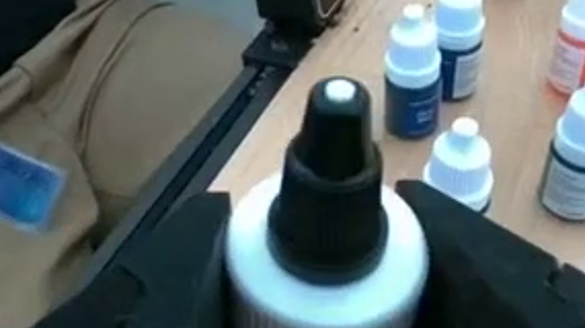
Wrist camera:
Q: Estimate the blue-capped bottle at pixel (413, 60)'s real width, not how big it looks in the image.
A: 17mm
Q: How far is it from the blue-capped bottle at pixel (413, 60) over to the white cap at pixel (458, 171)?
A: 52mm
Q: Camera-wise, the white cap at pixel (458, 171) or the blue-capped bottle at pixel (413, 60), which is closer?
A: The white cap
